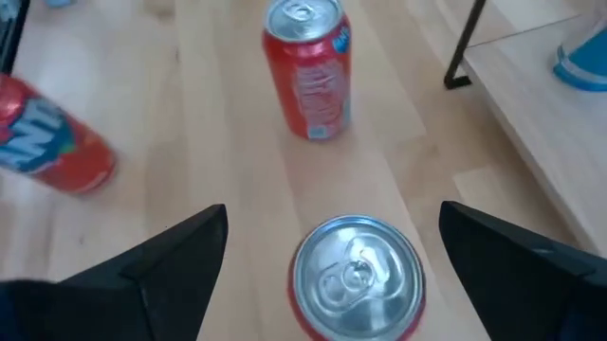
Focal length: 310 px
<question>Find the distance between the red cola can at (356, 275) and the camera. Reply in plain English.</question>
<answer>Looks like 13.0 centimeters.</answer>
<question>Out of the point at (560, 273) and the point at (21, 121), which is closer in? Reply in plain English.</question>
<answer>The point at (560, 273) is nearer.</answer>
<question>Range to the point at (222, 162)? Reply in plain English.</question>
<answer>It's about 30.4 centimeters away.</answer>
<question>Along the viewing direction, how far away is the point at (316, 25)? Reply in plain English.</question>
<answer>I'd say 20.0 centimeters.</answer>
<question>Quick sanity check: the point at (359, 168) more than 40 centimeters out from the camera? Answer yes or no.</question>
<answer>no</answer>
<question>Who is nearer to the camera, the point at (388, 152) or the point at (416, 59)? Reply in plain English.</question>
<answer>The point at (388, 152), it seems.</answer>
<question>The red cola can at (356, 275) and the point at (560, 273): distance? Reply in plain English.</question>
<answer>It comes to 7.7 centimeters.</answer>
